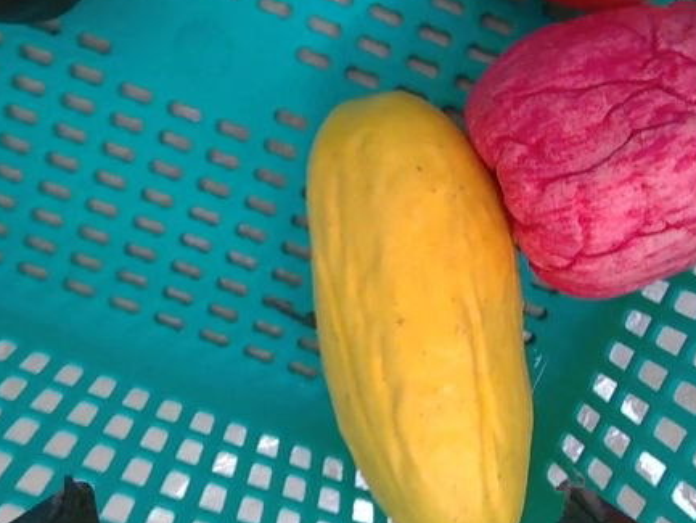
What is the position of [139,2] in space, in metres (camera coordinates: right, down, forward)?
(-0.060, -0.073, 0.182)

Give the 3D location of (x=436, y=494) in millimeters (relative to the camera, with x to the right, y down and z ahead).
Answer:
(21, 55, 147)

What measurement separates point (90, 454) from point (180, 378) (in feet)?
0.140

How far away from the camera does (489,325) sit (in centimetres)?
14.6

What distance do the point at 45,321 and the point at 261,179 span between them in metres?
0.082

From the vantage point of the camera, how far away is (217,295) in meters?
0.198

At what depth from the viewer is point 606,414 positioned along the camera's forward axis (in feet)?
0.603

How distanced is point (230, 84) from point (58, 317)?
9.1 cm

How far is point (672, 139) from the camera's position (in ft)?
0.427

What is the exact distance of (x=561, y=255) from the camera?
145 mm

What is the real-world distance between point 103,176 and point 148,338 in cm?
5.2

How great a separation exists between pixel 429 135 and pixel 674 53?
52 mm

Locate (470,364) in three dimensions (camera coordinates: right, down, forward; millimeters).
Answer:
(28, 23, 144)

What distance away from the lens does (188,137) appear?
0.190m

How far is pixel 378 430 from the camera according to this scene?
151 millimetres

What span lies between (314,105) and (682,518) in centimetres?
14.6

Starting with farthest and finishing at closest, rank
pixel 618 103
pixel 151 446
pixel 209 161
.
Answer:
pixel 209 161 → pixel 151 446 → pixel 618 103

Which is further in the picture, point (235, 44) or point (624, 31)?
point (235, 44)

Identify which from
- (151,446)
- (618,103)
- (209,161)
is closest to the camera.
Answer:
(618,103)

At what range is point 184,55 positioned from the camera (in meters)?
0.185

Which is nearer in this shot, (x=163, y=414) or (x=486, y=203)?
(x=486, y=203)

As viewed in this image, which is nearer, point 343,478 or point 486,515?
point 486,515

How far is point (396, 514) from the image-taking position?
0.158m
